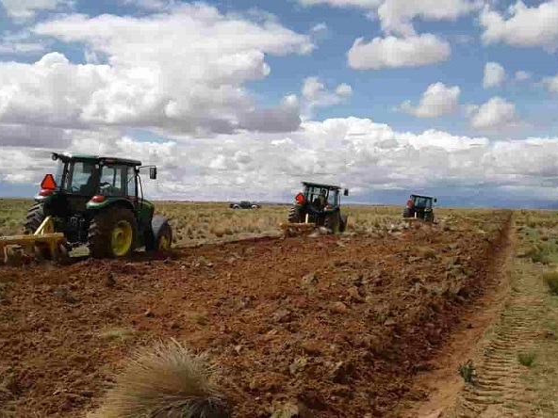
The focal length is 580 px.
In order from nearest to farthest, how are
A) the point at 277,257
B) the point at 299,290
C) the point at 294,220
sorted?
the point at 299,290 < the point at 277,257 < the point at 294,220

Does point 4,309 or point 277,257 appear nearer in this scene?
point 4,309

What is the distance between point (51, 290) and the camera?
8.91 meters

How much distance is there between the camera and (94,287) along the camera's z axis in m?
9.51

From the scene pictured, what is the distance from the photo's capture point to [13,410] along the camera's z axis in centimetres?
465

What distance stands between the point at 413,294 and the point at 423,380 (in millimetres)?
4146

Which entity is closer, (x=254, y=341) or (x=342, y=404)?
(x=342, y=404)

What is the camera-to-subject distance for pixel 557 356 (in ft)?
24.0

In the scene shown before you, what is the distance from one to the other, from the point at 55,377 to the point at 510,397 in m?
4.42

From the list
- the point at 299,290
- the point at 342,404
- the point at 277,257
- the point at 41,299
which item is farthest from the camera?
the point at 277,257

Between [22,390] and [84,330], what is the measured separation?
1896 millimetres

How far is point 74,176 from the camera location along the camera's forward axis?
13084mm

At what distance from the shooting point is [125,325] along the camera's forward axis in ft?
23.9

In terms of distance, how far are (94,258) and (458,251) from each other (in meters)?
11.8

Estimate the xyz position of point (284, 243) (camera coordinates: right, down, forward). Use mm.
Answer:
(171, 1148, 19222)

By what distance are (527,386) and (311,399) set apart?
2.47 m

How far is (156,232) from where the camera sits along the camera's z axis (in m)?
14.6

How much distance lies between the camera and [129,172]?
13.7 metres

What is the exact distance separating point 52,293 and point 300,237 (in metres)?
13.4

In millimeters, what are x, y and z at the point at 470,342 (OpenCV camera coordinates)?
(2745, 1910, 8280)

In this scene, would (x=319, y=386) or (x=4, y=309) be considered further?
(x=4, y=309)

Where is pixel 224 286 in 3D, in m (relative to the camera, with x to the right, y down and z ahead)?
(-0.96, 1.38, 10.23)

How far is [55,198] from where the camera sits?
1280 cm
